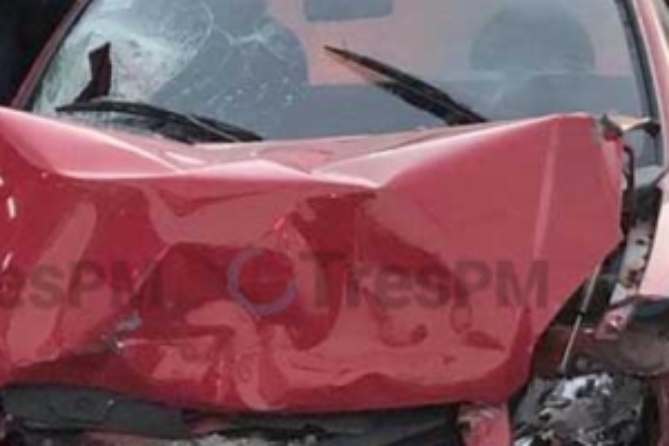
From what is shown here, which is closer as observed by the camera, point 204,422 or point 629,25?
point 204,422

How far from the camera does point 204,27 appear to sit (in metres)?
5.18

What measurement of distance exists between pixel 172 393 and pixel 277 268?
12.0 inches

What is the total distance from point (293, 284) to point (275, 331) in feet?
0.33

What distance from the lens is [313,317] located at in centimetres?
382

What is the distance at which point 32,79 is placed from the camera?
17.3 feet

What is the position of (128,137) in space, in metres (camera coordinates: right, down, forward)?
(-0.43, -0.18, 4.41)

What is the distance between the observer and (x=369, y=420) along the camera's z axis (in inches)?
148

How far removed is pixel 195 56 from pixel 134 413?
1528 millimetres

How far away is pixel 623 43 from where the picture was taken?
5.04m

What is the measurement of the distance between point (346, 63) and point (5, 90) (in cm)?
147

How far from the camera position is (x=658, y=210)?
14.2 feet

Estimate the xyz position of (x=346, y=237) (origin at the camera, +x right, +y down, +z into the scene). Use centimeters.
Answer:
(2, 3, 388)

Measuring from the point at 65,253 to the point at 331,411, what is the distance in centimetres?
60

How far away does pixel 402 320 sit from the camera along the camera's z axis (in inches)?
150

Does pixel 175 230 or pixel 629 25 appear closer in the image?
pixel 175 230

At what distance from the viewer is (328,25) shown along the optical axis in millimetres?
5094

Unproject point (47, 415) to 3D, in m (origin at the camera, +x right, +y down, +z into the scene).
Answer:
(-0.52, 0.35, 3.79)

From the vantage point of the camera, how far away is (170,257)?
387 cm

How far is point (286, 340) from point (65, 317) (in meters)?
0.41
